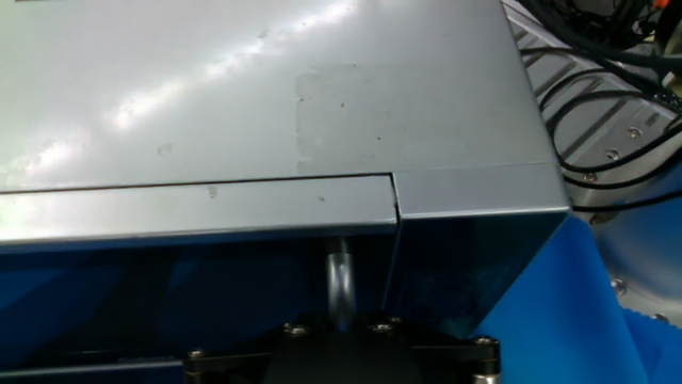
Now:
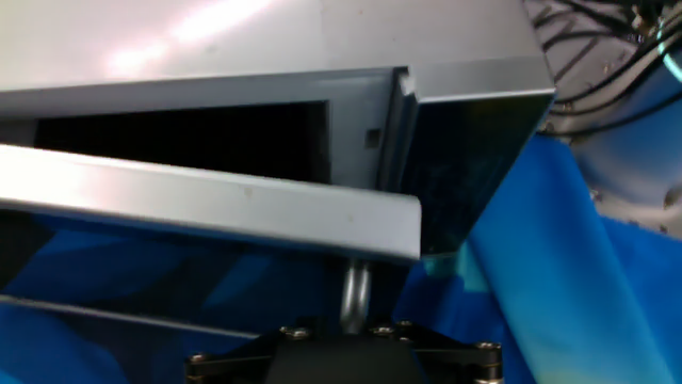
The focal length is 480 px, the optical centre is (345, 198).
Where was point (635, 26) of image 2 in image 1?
[666, 83]
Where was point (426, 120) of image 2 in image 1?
[414, 233]
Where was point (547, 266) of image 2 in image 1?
[560, 364]
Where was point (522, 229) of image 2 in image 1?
[534, 318]
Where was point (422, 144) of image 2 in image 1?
[410, 255]
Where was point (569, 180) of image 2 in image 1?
[589, 264]
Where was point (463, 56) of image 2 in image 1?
[459, 162]
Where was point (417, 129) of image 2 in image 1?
[402, 242]
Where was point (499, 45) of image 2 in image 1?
[504, 150]
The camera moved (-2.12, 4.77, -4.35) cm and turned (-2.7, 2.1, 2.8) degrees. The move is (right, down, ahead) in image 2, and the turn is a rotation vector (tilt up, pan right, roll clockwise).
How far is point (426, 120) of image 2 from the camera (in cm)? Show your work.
Match in image 1: (414, 233)
Lens distortion: small
Without the rotation = (414, 233) rotated by (2.7, -2.1, -2.8) degrees = (397, 207)
Parallax in y = 207 - 120 = 87 px
Pixels from centre = 207 - 198 = 9 px
Depth = (focal length × move down - pixels from centre × move ahead) / parallax = (480 × 4.77 - 9 × (-4.35)) / 87 = (2289.6 - (-39.15)) / 87 = 2328.75 / 87 = 26.8 cm
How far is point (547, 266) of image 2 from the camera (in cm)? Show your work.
Match in image 1: (560, 364)
Lens distortion: small
Without the rotation = (560, 364) rotated by (2.7, -2.1, -2.8) degrees = (543, 327)
Parallax in y = 327 - 266 = 61 px
Pixels from centre = 327 - 198 = 129 px
Depth = (focal length × move down - pixels from centre × move ahead) / parallax = (480 × 4.77 - 129 × (-4.35)) / 61 = (2289.6 - (-561.15)) / 61 = 2850.75 / 61 = 46.7 cm
